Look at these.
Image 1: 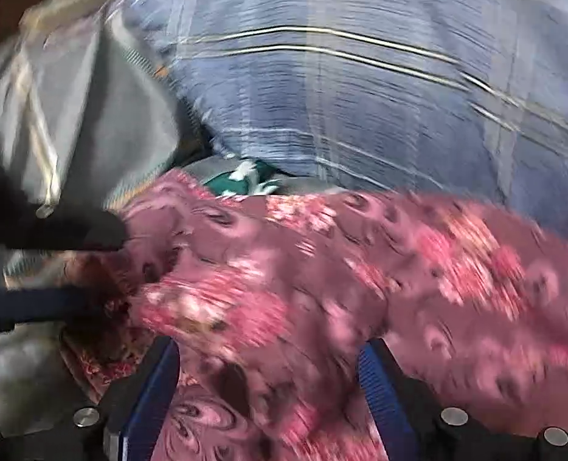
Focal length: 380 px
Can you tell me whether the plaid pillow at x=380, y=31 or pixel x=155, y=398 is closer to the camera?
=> Pixel x=155, y=398 is nearer the lens.
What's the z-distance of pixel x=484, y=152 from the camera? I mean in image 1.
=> 20.1 cm, roughly.
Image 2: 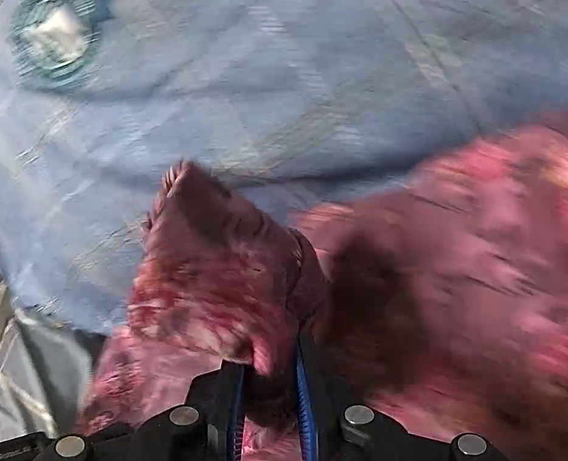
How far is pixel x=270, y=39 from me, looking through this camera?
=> Roughly 23.0 cm from the viewpoint.
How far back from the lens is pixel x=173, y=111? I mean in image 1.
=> Looks like 33.7 cm.
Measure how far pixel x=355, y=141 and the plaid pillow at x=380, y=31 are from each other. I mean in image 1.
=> The distance is about 8.0 cm.
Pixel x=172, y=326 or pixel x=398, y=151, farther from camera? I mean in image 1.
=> Farther: pixel x=398, y=151
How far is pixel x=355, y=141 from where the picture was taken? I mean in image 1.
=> Roughly 25.4 cm.
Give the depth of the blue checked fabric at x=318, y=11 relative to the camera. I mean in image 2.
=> I'd say 21.1 cm.
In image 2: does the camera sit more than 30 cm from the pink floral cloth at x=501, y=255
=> No.
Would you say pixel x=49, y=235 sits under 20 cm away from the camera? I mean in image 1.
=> Yes.
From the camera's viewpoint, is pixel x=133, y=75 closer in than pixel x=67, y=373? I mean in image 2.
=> Yes.
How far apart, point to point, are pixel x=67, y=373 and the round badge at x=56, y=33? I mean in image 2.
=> About 46.5 cm apart.
